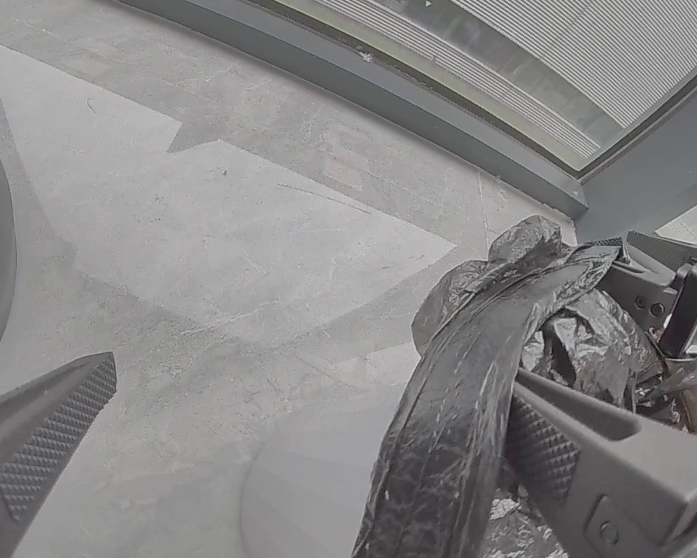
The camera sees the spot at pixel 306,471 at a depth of 30.6 cm.
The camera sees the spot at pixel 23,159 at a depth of 25.0 cm.
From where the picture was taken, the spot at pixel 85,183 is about 27.8 cm away.
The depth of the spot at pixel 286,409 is 31.6 cm.
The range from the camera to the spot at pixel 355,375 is 36.1 cm.
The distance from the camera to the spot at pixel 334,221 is 40.9 cm.
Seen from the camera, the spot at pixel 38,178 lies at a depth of 25.5 cm.
